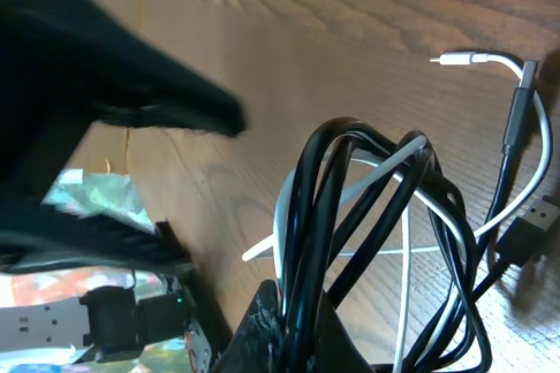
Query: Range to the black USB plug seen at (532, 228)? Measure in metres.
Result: 0.179 m
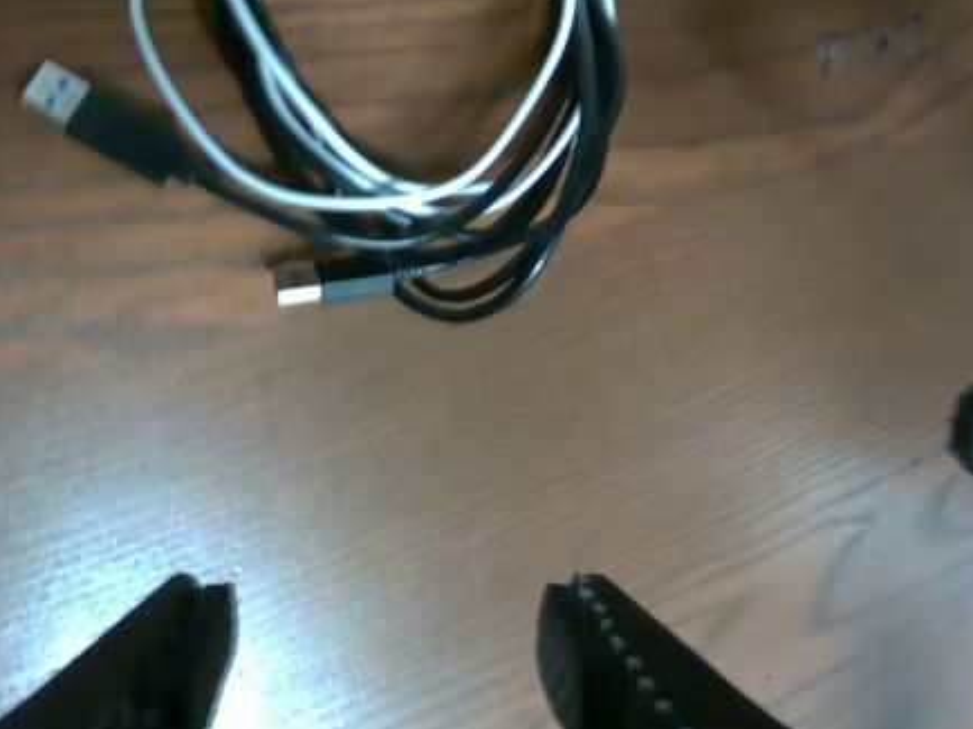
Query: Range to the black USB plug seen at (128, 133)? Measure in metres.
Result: 0.193 m
